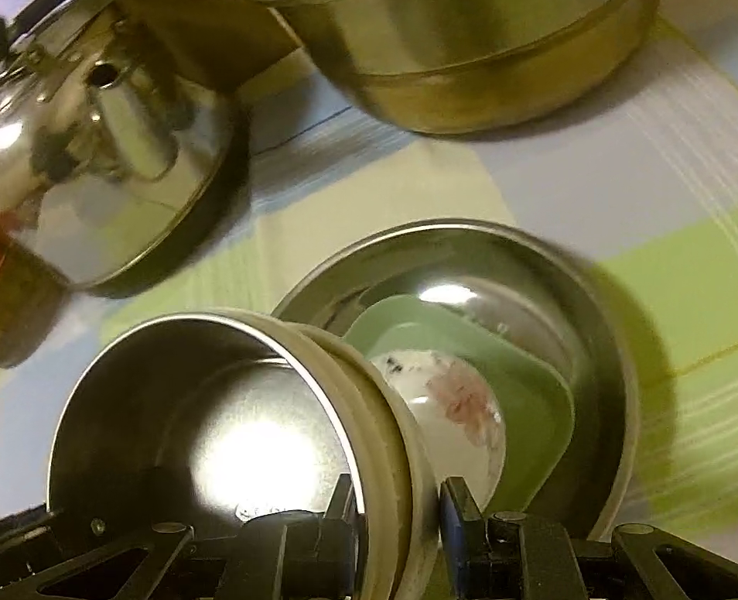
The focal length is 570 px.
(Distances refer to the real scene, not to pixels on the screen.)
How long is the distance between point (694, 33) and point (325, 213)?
0.972 ft

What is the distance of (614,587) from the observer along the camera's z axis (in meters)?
0.08

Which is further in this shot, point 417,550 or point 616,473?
point 616,473

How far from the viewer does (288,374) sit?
6.68 inches

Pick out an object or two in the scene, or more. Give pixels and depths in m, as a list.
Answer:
- pan (586, 311): 0.247 m
- bowl (216, 426): 0.175 m
- green plate (536, 412): 0.258 m

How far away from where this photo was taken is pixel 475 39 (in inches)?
11.13

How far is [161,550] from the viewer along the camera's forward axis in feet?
0.26

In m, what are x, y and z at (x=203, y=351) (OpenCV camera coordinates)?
(-0.049, 0.015, 0.165)

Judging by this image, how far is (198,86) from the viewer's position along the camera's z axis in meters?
0.43

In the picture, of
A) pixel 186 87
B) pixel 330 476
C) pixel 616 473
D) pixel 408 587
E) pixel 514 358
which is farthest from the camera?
pixel 186 87

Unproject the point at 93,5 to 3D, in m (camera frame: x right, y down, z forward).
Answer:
(-0.196, -0.212, 0.341)

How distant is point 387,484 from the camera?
4.72 inches

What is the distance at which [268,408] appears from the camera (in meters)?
0.17

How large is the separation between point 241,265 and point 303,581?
359 mm

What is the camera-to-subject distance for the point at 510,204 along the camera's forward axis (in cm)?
33.5

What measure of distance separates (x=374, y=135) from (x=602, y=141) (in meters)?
0.17

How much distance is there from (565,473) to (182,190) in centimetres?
33.4

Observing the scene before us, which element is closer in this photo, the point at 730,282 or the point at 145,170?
the point at 730,282
